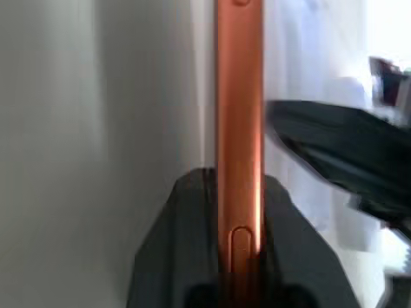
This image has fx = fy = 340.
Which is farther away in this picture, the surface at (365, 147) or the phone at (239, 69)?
the surface at (365, 147)

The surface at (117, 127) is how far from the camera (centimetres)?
approximately 9.5 cm

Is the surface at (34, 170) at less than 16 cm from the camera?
yes

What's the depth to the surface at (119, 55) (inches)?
approximately 3.9 in

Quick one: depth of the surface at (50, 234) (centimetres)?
approximately 7.8 cm

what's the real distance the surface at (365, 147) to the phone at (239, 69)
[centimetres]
approximately 9.3 cm

